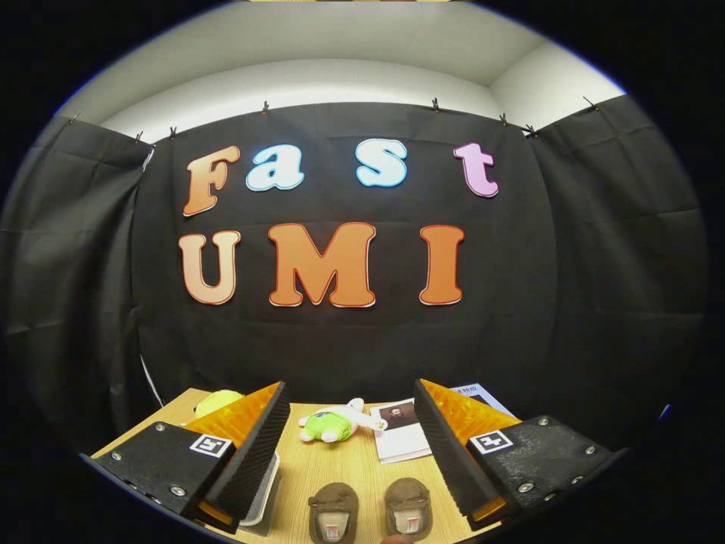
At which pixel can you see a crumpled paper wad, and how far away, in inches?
I don't see the crumpled paper wad anywhere in the frame.

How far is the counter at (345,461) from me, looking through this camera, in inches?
approx. 16.1 inches

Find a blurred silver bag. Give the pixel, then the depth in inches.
The camera can't see the blurred silver bag from here.

